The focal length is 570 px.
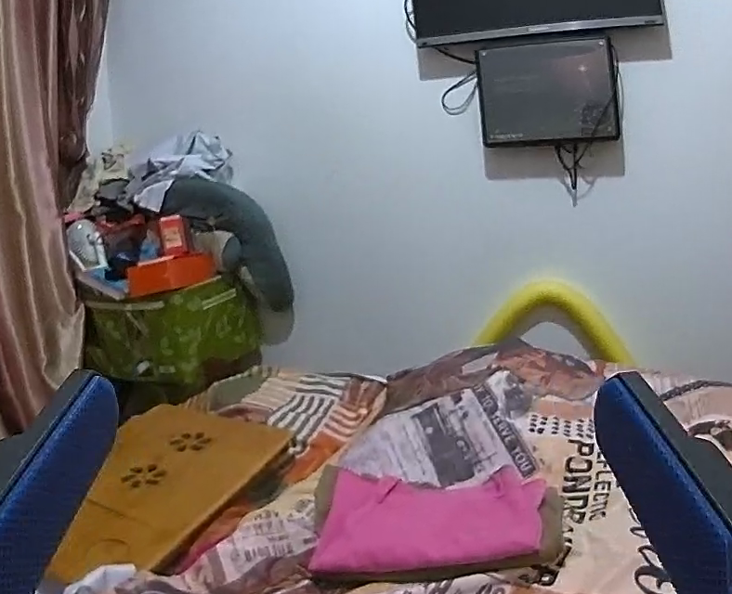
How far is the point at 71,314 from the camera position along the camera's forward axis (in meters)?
1.758

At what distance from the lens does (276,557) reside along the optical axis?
2.076ft

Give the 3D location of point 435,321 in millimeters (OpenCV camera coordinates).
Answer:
(224, 81, 1857)

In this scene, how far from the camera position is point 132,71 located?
2085 mm

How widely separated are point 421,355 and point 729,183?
112.1 cm

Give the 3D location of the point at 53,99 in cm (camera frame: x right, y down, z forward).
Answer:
(-117.1, -70.5, 182.1)

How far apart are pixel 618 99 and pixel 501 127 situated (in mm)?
348

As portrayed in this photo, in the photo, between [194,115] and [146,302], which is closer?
[146,302]

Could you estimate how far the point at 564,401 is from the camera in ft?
2.906

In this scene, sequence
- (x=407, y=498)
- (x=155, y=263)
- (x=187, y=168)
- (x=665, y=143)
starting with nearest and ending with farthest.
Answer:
(x=407, y=498) < (x=665, y=143) < (x=155, y=263) < (x=187, y=168)

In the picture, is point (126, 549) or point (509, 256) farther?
point (509, 256)

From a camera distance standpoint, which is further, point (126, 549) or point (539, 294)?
point (539, 294)

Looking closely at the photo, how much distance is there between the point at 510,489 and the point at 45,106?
1993 mm

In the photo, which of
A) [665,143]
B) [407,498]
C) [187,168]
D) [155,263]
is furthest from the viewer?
[187,168]

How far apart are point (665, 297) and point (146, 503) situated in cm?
146.7

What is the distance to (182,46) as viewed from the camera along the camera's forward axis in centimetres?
196.5

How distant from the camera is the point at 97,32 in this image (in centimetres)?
199.0

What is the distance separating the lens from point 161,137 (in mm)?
2098

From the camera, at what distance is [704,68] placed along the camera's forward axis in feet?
4.365

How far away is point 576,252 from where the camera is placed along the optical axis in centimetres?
162.6

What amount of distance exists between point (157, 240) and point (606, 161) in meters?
1.417

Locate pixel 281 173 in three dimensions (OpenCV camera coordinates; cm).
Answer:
(-29.0, -42.4, 193.1)

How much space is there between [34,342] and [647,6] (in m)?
2.116
